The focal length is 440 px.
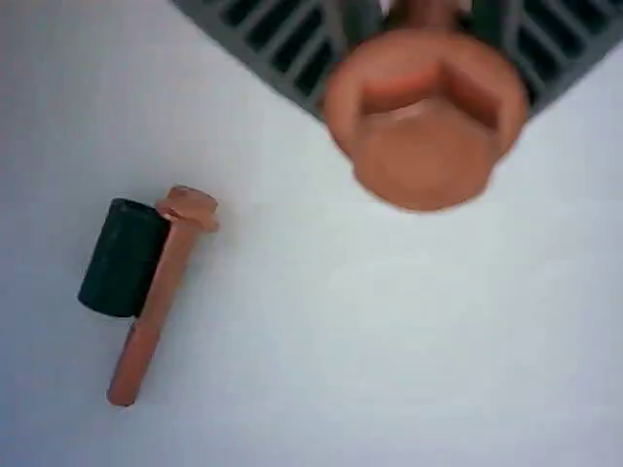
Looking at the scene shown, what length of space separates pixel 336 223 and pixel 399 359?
10.2cm

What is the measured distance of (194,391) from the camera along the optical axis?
30.0 centimetres

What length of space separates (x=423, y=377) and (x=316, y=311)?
0.274ft

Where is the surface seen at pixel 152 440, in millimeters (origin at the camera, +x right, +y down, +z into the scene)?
(-106, 138, 296)

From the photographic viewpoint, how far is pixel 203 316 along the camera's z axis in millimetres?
306

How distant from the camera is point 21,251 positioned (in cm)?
31.5

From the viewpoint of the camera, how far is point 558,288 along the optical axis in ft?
0.977

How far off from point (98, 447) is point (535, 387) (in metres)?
0.294

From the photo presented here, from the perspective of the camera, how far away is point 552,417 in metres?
0.288

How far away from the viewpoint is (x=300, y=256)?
30.9cm

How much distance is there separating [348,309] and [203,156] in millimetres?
151

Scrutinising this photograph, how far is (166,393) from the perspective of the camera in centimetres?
30.0

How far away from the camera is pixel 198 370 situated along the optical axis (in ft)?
0.989

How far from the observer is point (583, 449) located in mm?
284

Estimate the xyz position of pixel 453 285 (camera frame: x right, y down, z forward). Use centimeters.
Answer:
(9.7, 3.5, 30.2)

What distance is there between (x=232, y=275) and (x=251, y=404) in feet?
0.287

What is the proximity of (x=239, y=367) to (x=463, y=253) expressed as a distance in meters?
0.173

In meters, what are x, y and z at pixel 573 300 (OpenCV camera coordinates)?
(0.176, 0.045, 0.296)
